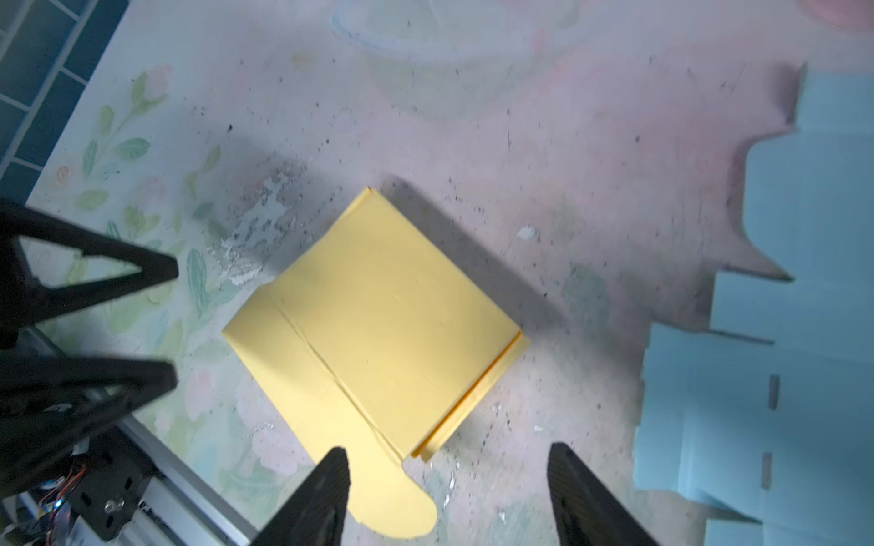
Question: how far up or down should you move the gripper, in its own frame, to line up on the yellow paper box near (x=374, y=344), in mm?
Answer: Shift 31 mm down.

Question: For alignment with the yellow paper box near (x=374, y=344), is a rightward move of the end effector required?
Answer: no

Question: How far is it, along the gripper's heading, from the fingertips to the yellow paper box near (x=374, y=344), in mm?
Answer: The yellow paper box near (x=374, y=344): 97 mm.

